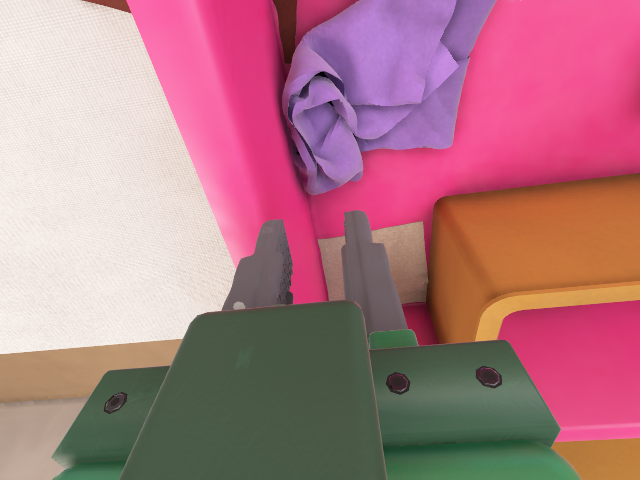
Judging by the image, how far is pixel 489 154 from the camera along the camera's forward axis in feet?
1.226

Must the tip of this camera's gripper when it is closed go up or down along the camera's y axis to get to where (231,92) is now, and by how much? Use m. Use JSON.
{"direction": "up", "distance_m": 0.070}

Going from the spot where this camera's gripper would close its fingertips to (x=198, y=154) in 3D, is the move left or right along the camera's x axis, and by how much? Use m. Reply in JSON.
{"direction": "left", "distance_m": 0.062}

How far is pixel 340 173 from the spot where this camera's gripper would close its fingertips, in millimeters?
190

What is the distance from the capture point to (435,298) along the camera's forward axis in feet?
1.509

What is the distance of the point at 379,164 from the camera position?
38.2cm

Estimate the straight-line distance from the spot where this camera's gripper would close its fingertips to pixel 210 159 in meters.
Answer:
0.071

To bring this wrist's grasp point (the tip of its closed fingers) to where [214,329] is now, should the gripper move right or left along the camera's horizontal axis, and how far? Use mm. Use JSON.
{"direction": "left", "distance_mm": 16}

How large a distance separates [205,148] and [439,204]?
0.319 m

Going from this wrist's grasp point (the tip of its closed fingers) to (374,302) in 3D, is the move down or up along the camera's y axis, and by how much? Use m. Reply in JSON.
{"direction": "down", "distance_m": 0.019}

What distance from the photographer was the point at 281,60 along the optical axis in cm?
31.3

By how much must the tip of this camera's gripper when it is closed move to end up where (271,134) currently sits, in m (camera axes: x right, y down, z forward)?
(-0.034, -0.077, 0.073)

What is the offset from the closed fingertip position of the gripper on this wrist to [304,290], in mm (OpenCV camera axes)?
(-13, 49, 145)

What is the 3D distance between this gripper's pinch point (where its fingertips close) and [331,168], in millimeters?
179

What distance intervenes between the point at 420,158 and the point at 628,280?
221 mm

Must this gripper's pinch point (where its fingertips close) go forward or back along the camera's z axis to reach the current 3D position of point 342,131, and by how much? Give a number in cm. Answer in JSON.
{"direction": "forward", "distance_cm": 15.4}

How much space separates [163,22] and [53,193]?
0.421 metres

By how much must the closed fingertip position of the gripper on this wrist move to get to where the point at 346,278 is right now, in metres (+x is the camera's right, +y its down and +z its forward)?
(0.011, 0.014, -0.048)

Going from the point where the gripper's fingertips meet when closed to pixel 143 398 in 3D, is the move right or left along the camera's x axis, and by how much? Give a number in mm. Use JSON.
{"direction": "left", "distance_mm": 37}

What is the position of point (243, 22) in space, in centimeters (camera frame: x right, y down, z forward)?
(-4.5, -12.9, 18.8)
